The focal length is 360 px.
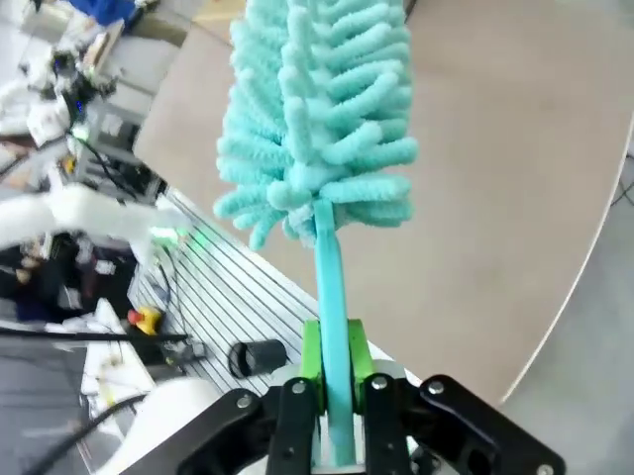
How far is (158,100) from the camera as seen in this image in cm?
100.4

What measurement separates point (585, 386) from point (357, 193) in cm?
123.9

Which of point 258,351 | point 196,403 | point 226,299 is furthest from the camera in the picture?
point 226,299

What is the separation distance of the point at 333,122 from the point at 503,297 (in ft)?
1.138

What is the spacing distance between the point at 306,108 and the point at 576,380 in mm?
1245

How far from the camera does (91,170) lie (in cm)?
214.3

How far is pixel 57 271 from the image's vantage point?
2302 mm

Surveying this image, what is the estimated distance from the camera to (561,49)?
1.178 ft

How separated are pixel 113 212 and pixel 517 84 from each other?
3.150 feet

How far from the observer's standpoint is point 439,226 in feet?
1.464

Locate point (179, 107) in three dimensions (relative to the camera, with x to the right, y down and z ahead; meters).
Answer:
(-0.388, -0.388, 0.903)

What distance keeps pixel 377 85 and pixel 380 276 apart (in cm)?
37.3

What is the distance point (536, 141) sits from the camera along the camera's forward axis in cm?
37.9

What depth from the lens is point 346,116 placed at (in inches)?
5.38

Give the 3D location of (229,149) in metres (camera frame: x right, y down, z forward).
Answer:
(-0.038, -0.041, 0.146)

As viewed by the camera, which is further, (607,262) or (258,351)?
(607,262)

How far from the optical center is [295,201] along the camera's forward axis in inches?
5.38

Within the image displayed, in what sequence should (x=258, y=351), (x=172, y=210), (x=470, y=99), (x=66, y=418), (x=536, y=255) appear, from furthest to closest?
(x=66, y=418) → (x=172, y=210) → (x=258, y=351) → (x=470, y=99) → (x=536, y=255)

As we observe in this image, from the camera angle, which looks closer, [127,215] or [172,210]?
[127,215]

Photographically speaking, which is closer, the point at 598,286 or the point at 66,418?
the point at 598,286

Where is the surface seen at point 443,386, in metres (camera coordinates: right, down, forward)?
(0.043, 0.049, 0.111)

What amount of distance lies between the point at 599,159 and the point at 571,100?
0.089m

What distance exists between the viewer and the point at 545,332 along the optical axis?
0.348 metres
